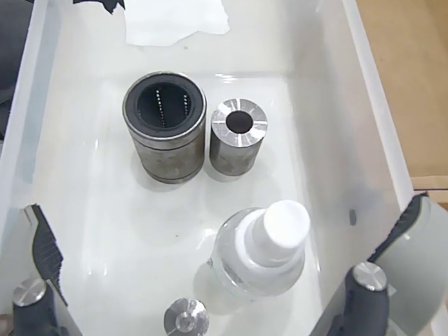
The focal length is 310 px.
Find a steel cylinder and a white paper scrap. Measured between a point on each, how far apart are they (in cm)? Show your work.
Steel cylinder: at (237, 137), depth ≈ 20.4 cm
White paper scrap: at (175, 12), depth ≈ 22.3 cm
Gap in the image plane ≈ 10.4 cm
Depth gap = 22.3 − 20.4 = 1.9 cm
Straight-line distance = √(gap in the image plane² + depth gap²) = √(10.4² + 1.9²) = 10.6 cm
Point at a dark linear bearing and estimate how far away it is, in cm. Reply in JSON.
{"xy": [164, 134], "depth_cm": 18.2}
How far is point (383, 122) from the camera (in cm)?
15.7
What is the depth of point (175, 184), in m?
0.247
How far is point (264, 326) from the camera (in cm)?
21.2
